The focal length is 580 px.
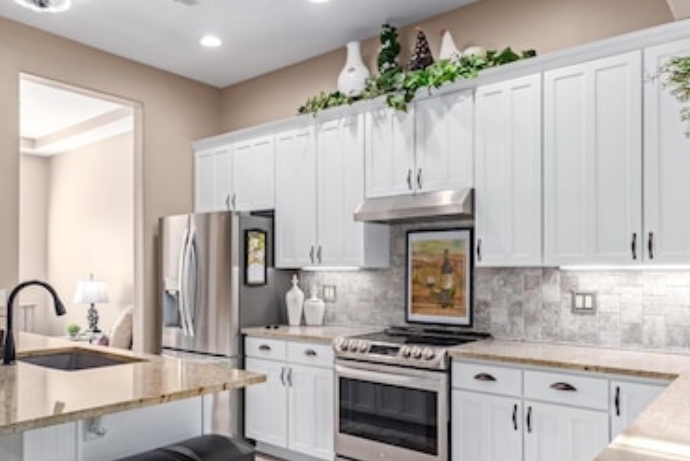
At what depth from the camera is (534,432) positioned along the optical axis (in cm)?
296

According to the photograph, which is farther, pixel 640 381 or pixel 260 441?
pixel 260 441

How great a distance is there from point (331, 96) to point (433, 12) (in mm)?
885

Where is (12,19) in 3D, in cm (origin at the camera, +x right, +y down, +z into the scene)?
(-233, -146, 397)

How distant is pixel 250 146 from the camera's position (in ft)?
15.7

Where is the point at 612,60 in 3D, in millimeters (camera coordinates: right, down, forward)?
(1357, -859, 3197)

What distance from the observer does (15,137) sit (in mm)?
3938

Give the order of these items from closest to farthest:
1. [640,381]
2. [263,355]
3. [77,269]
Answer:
1. [640,381]
2. [263,355]
3. [77,269]

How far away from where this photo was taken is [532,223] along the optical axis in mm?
3394

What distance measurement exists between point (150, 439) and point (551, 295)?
248 centimetres

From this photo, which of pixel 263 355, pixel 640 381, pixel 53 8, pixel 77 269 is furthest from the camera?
pixel 77 269

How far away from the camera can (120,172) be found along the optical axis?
682cm

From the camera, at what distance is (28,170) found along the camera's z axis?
25.6 feet

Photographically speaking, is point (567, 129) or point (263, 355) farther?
point (263, 355)

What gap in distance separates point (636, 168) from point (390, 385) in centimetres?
173

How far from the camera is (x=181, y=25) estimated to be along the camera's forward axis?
419 cm

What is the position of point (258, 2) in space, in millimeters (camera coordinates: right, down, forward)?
(-585, -1486, 3904)

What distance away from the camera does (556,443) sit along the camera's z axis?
2.90 meters

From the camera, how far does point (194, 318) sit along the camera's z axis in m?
4.42

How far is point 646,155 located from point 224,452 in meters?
2.47

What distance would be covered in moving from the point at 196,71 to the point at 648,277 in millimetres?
3858

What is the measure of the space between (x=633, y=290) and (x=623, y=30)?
1.44 metres

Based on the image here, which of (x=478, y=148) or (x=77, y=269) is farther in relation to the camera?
(x=77, y=269)
